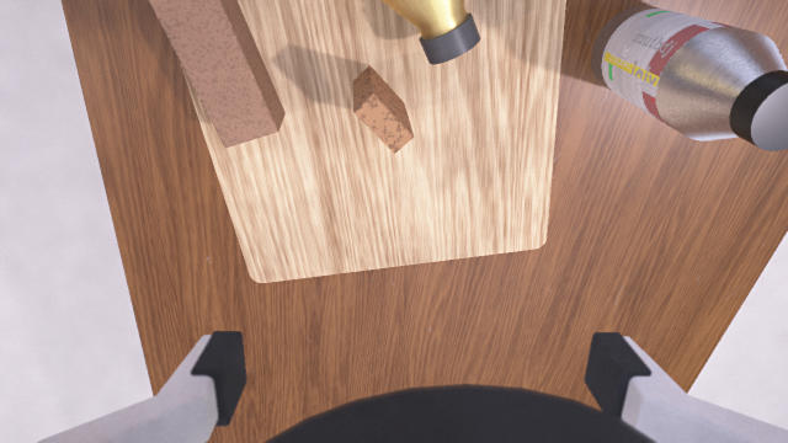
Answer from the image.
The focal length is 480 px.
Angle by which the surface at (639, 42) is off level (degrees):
90°
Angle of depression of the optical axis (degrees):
59°
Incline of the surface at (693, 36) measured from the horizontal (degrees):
90°
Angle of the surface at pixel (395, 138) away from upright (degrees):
90°
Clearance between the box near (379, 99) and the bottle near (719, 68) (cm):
12.0cm
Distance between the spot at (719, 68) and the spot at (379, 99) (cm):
15.3cm
